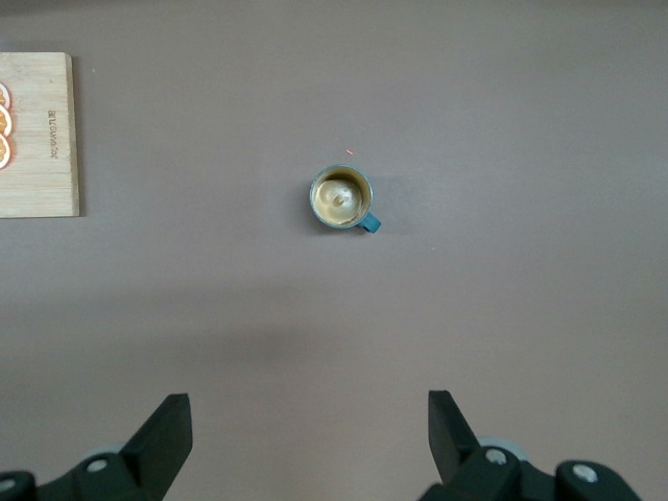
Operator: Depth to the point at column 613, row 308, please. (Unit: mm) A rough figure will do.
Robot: 634 mm.
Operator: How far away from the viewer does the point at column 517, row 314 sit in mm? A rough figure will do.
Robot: 633 mm.
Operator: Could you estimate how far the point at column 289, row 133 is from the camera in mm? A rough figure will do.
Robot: 614 mm.
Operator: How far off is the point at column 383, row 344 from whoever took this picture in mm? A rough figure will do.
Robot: 632 mm.
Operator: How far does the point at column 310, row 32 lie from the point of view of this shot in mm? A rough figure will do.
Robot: 606 mm.
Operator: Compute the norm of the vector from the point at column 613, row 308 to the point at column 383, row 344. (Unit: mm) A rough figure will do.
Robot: 369 mm.
